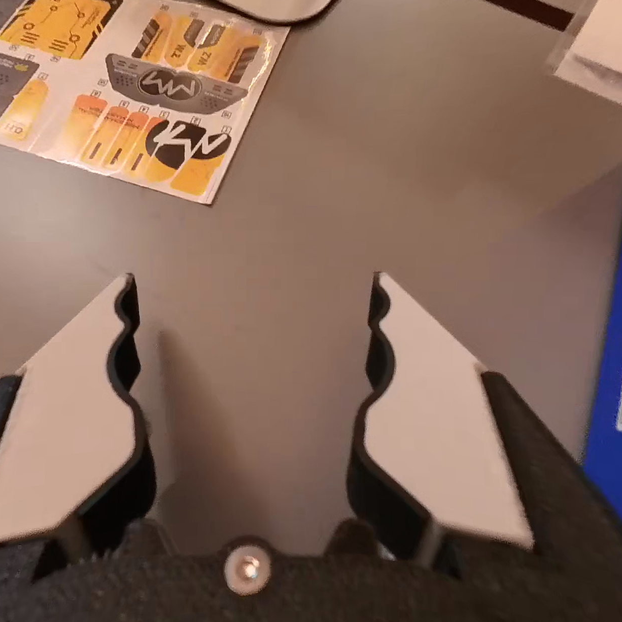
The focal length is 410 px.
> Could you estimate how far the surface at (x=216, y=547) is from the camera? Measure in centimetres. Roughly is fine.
Roughly 13 cm
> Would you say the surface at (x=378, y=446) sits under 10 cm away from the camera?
Yep
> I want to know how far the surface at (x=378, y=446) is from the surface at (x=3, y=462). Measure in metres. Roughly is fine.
Roughly 0.07 m
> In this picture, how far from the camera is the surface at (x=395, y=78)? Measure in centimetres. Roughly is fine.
Roughly 23 cm
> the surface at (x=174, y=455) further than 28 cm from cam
Nope
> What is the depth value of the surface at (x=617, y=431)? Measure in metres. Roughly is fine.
Roughly 0.15 m
